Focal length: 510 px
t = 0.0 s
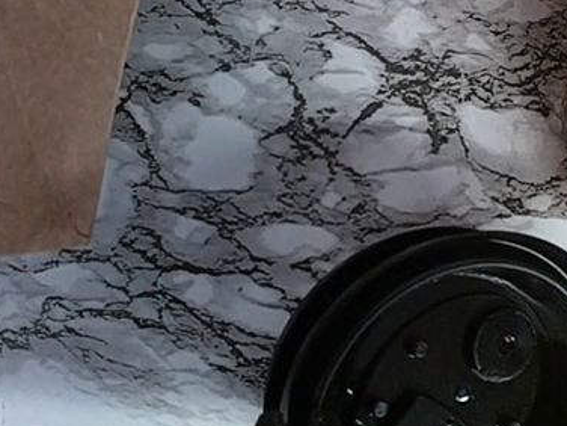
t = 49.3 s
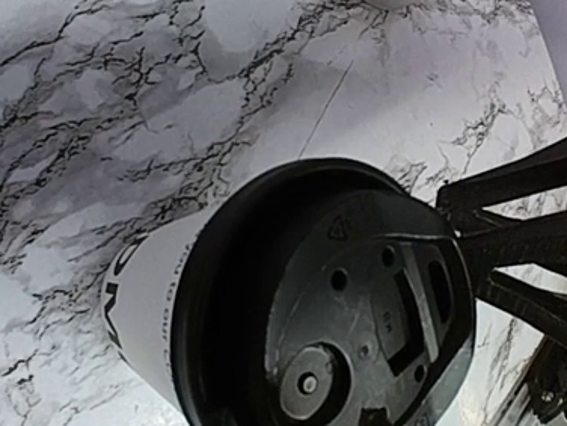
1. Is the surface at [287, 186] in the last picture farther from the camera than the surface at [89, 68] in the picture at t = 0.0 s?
yes
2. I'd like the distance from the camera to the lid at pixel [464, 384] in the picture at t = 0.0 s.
11.6 cm
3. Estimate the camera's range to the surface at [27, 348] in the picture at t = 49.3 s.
17.6 cm
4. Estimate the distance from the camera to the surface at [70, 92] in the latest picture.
19.3 cm
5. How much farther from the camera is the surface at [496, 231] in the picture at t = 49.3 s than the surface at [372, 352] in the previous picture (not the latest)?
3.7 cm
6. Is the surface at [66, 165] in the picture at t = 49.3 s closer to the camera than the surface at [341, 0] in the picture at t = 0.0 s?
no
